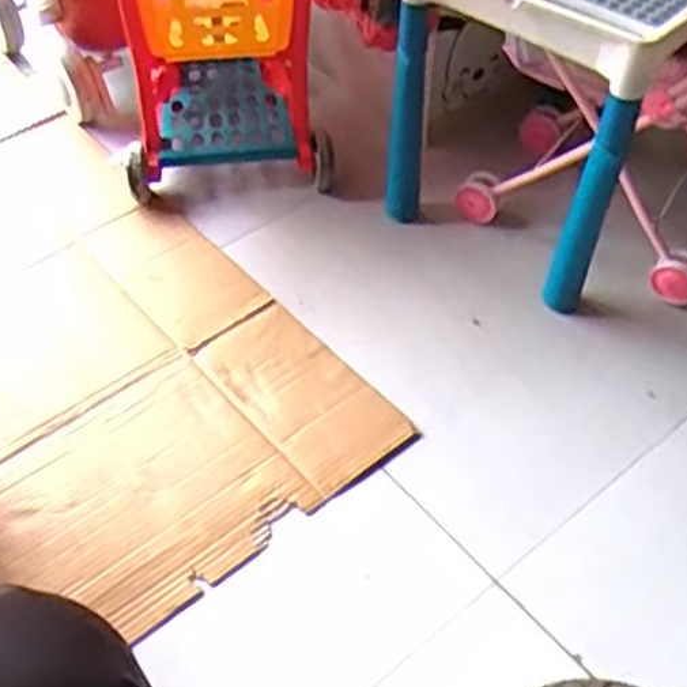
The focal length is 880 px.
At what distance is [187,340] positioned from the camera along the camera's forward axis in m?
1.128

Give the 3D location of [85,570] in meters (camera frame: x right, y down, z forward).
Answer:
(-0.269, 0.236, 0.923)

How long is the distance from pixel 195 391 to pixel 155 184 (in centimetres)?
37.0

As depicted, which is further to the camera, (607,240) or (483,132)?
(483,132)

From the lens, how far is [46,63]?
1.520 m

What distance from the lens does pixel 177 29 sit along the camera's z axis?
48.05 inches

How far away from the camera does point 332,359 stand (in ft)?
3.590

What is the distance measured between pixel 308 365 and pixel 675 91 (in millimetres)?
532

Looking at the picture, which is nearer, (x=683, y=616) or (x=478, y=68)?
(x=683, y=616)

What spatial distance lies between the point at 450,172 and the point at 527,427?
0.592 metres

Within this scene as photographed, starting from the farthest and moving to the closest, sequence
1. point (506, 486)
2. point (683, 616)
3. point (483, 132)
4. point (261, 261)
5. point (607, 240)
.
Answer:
point (483, 132)
point (261, 261)
point (607, 240)
point (506, 486)
point (683, 616)

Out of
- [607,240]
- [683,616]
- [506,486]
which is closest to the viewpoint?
[683,616]

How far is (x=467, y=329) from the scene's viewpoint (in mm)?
1144

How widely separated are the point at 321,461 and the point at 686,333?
19.53 inches

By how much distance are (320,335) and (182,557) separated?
1.147 ft

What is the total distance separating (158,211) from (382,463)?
538 mm

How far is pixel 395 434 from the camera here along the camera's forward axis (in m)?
1.015

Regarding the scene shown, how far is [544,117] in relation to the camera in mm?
1329

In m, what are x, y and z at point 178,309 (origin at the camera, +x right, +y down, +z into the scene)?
(-0.222, -0.046, 1.184)

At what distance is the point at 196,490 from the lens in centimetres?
98.0

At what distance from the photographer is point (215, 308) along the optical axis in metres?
1.165

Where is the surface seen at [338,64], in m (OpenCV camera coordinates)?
(-0.010, -0.498, 1.557)

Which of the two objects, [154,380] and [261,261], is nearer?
[154,380]
